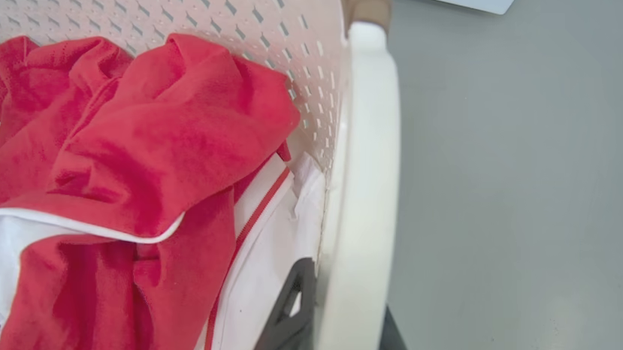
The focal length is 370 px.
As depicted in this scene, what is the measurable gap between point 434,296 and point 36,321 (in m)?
0.184

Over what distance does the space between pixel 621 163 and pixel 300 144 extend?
0.609ft

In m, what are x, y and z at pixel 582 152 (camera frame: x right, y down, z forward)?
(0.157, -0.013, 0.207)

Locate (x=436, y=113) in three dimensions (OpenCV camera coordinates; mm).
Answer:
(74, -36, 219)

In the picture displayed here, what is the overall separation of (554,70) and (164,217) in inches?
8.99

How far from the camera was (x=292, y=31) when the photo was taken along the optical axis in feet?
0.455

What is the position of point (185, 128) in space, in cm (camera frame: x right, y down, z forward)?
(-4.4, -1.6, 13.3)

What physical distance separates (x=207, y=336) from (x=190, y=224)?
5.0cm

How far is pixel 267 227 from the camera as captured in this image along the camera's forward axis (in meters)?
0.154

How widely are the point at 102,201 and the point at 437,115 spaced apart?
7.01 inches

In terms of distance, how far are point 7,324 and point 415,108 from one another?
216mm

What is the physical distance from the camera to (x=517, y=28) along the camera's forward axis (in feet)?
0.735

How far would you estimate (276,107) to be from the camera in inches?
5.91

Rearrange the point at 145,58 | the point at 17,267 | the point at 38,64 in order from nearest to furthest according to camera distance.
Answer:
the point at 17,267
the point at 145,58
the point at 38,64

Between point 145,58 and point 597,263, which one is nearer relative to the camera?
point 145,58

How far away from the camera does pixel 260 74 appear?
0.509 ft

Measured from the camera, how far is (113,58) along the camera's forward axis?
183mm

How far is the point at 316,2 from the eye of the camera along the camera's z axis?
0.119 metres

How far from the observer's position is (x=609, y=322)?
189 millimetres

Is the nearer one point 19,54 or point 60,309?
point 60,309

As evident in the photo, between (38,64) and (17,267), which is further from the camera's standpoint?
(38,64)

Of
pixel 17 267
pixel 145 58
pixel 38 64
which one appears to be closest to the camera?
pixel 17 267

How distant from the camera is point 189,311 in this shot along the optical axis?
143 millimetres
